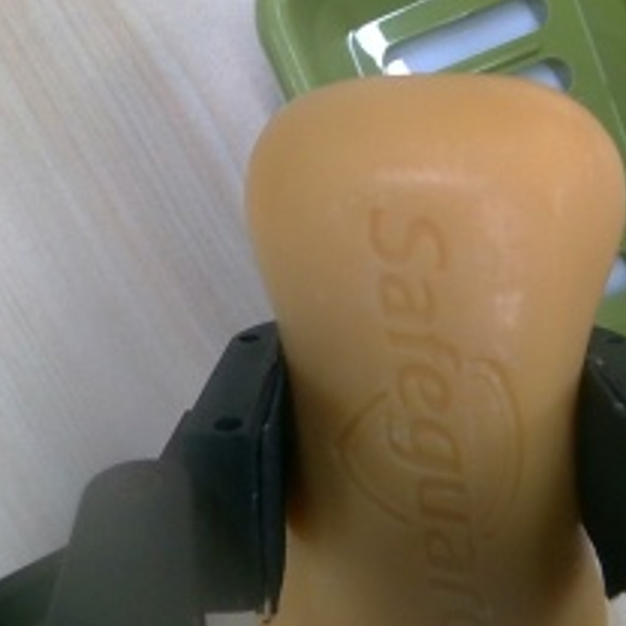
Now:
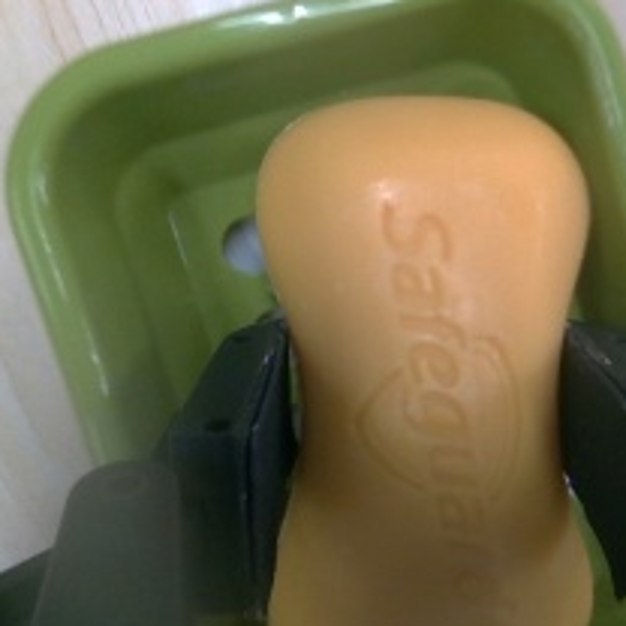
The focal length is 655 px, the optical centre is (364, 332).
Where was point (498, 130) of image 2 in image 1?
moved
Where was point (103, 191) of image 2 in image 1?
[312, 18]
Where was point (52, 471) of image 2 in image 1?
hidden
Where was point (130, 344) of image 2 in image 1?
hidden
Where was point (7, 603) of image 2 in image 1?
on the gripper
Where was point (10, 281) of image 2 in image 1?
[236, 105]
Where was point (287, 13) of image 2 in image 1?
out of view
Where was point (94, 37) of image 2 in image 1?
out of view
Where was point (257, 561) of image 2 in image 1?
on the gripper
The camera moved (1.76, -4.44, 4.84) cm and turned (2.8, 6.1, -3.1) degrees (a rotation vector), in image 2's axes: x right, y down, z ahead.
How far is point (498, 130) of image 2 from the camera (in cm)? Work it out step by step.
Match in image 1: it moved, so can't triangulate
Depth by eye ~ 8.0 cm
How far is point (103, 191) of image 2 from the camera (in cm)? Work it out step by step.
Match in image 1: (312, 18)
Lens distortion: small
Without the rotation = (312, 18) rotated by (-2.8, -6.1, 3.1) degrees = (259, 49)
Shift in x = 259 - 103 = 156 px
Pixels from centre = 259 - 364 = -105 px
Depth = (focal length * move right - pixels from centre * move ahead) / shift = (655 * 1.76 - (-105) * 4.84) / 156 = (1152.8 - (-508.2)) / 156 = 1661 / 156 = 10.6 cm
